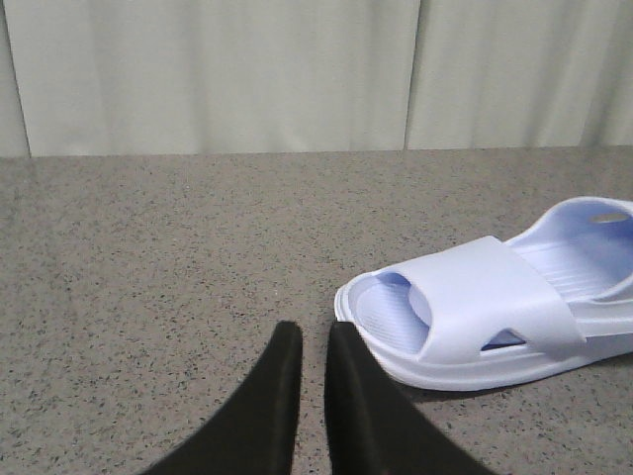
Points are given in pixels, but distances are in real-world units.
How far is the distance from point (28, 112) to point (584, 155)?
2.176 feet

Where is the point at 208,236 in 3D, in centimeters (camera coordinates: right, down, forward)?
(-9.4, 1.6, 42.0)

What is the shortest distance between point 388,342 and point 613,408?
13.4 cm

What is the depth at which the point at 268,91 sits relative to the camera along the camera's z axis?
561mm

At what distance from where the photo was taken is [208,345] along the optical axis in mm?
309

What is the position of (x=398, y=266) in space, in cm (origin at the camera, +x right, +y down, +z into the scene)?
(5.3, 3.2, 31.9)

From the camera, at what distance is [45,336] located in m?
0.31

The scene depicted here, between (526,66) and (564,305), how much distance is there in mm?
430

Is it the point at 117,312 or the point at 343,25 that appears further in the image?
the point at 343,25

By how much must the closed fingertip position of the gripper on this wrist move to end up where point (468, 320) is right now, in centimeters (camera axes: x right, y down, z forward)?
(8.3, 2.3, 15.2)

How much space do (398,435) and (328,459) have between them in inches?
7.77

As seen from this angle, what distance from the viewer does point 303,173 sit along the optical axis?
54.2cm

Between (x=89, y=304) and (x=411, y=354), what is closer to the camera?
(x=411, y=354)

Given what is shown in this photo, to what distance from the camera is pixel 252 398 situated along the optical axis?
3.10 inches

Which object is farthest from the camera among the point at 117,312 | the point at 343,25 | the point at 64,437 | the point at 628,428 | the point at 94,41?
the point at 343,25

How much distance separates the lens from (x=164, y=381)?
0.927ft

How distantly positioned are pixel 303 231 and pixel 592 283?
22.7cm

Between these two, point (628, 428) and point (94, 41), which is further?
point (94, 41)

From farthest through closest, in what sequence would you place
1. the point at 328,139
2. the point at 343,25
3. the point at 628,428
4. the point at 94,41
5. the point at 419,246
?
the point at 328,139 → the point at 343,25 → the point at 94,41 → the point at 419,246 → the point at 628,428

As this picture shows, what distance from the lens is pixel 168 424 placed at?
0.26 m

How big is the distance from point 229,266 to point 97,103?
269 millimetres

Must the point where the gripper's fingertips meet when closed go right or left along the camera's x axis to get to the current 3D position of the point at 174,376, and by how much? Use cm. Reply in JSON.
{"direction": "left", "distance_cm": 8.3}

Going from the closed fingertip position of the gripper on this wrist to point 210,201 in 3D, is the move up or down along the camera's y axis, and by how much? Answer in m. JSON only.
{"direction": "up", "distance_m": 0.049}

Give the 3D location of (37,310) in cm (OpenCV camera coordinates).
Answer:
(-18.7, 6.2, 32.9)

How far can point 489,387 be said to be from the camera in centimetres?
28.0

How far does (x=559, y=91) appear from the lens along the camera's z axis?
63.4cm

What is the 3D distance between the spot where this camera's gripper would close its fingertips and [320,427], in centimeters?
16.5
